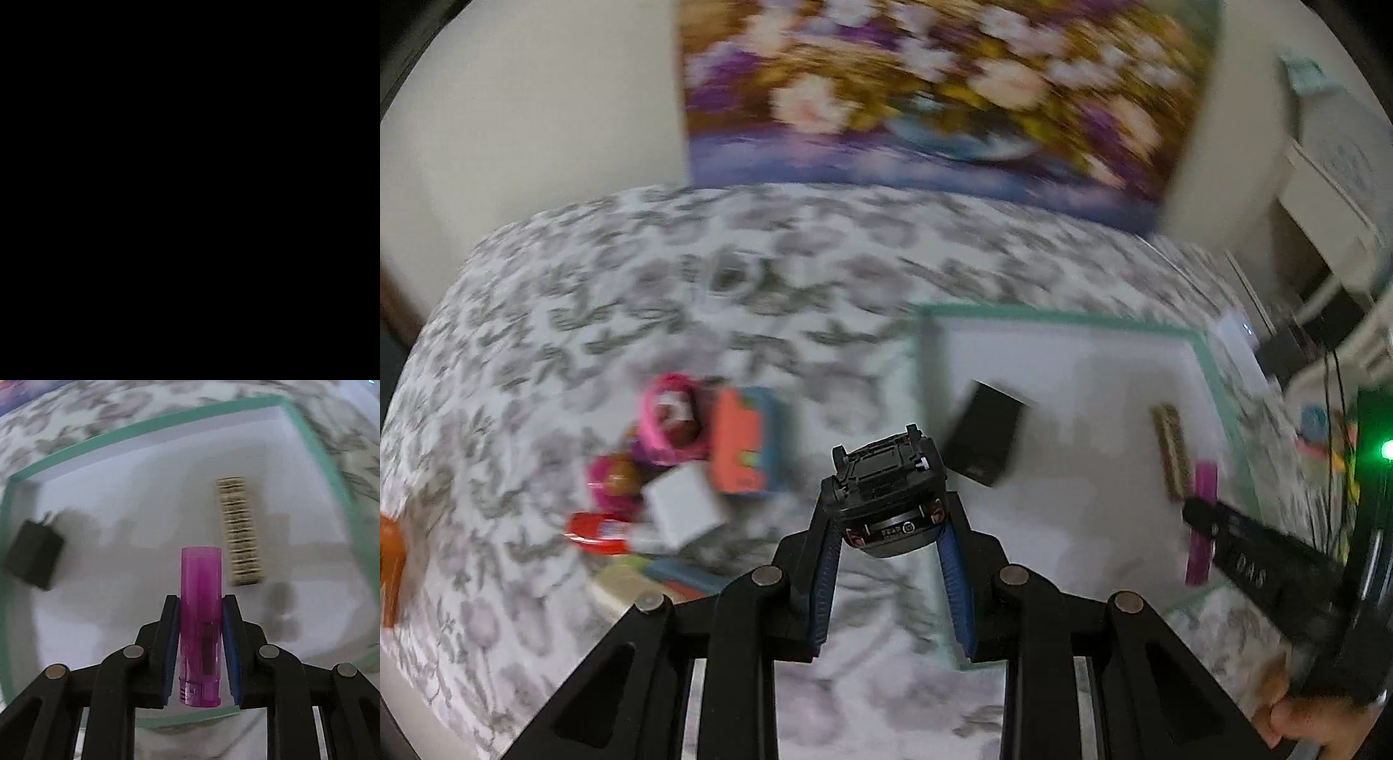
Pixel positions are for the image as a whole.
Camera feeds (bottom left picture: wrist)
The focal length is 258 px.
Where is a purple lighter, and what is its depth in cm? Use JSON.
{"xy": [200, 617], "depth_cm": 11.3}
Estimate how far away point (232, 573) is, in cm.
16.5
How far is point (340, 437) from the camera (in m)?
0.221
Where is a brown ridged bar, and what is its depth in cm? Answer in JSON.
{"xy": [239, 531], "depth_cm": 17.6}
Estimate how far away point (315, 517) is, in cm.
18.9
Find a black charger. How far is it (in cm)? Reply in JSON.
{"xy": [35, 554], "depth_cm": 17.3}
